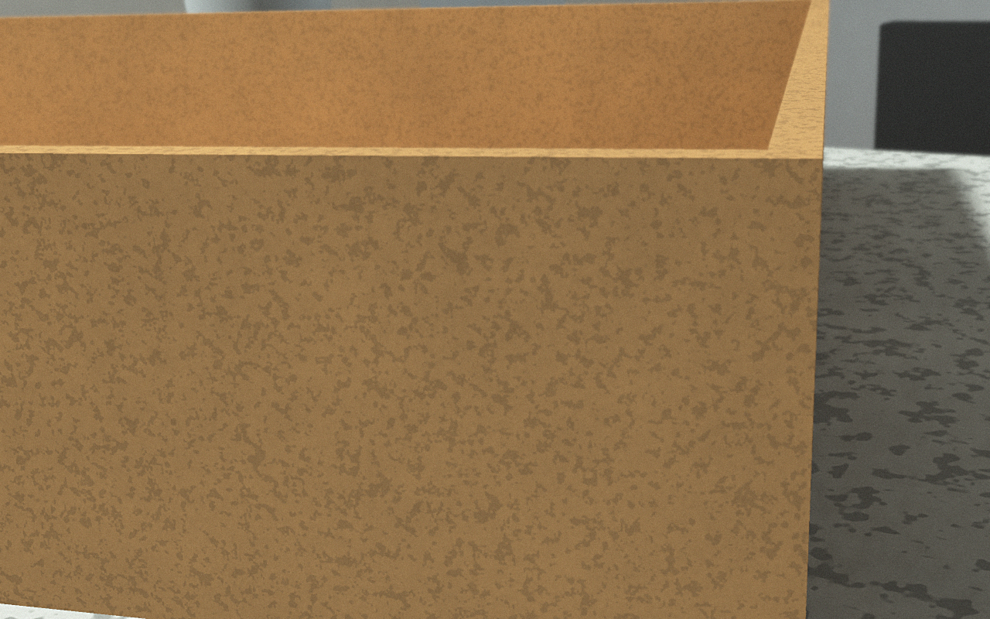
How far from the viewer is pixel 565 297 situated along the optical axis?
0.175 m

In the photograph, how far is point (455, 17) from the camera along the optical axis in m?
0.567

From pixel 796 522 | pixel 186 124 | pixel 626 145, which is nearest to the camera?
pixel 796 522

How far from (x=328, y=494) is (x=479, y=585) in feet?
0.086

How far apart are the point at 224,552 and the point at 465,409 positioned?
4.7 cm

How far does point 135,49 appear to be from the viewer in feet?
1.995

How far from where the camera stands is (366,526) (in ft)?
0.630

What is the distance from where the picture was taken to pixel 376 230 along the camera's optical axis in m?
0.179

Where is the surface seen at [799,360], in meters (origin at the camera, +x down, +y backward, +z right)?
(0.007, -0.169, 0.040)

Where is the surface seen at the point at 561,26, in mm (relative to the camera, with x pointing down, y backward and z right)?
(-122, -556, 29)

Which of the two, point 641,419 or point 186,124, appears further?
point 186,124

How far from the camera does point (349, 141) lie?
1.951ft

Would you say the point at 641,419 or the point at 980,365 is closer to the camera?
the point at 641,419

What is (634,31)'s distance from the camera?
21.63 inches

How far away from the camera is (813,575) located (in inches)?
8.40

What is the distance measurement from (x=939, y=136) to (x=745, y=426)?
2.102 meters

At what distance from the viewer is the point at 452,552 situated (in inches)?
7.46

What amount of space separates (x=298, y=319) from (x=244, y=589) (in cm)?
4.6

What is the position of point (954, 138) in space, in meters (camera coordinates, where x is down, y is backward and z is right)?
(-0.282, -2.120, 0.755)

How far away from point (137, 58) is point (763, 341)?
1.641ft

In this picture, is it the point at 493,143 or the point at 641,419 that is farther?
the point at 493,143

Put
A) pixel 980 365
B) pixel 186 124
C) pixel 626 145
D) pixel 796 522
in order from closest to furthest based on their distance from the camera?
pixel 796 522
pixel 980 365
pixel 626 145
pixel 186 124

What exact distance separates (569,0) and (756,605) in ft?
12.340
